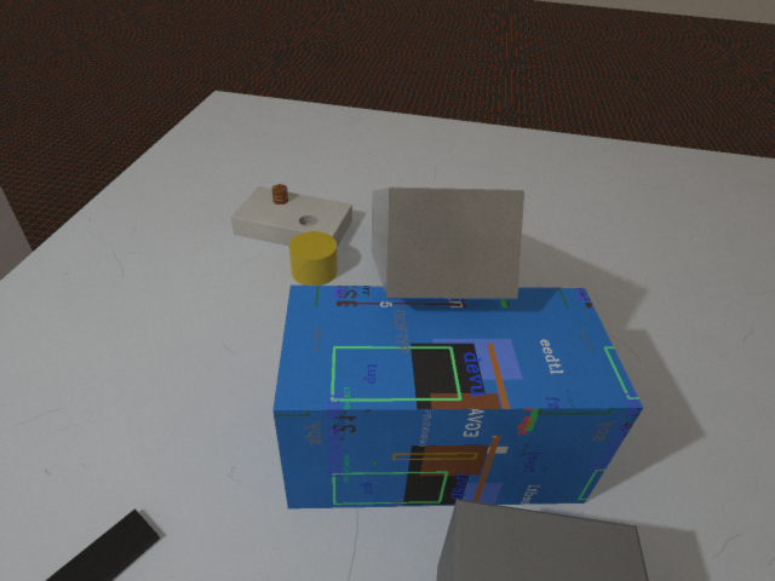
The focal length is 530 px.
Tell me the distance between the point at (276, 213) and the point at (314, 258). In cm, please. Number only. 6.4
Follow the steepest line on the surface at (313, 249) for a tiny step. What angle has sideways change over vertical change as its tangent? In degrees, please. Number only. 90
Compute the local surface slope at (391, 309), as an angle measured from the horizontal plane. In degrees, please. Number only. 0
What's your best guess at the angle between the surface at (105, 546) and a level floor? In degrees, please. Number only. 0
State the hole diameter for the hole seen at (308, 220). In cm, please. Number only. 1.3
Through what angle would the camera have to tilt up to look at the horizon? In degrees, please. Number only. 41
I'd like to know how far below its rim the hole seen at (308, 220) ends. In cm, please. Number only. 0.7
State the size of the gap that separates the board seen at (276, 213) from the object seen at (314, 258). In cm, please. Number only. 0.5
